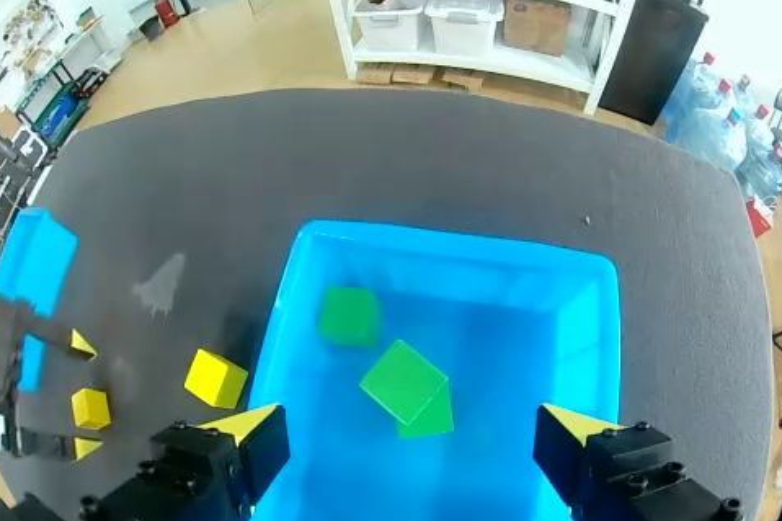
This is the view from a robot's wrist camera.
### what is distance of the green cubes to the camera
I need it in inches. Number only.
5.9

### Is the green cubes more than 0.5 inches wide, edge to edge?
yes

